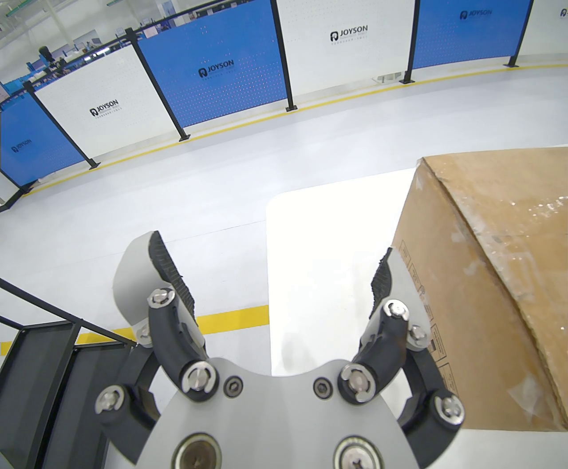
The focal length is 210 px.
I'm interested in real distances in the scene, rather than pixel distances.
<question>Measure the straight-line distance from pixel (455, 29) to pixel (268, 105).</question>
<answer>About 7.2 feet apart.</answer>
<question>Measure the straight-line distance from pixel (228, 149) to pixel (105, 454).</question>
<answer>About 7.6 feet apart.</answer>
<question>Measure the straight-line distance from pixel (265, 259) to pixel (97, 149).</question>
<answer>About 9.7 feet apart.</answer>
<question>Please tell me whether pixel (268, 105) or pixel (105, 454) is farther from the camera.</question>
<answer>Pixel (268, 105) lies farther out.</answer>
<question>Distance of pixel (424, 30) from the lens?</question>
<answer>Close to 6.6 feet.</answer>
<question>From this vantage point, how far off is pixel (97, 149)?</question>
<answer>It's roughly 8.6 feet from the lens.</answer>
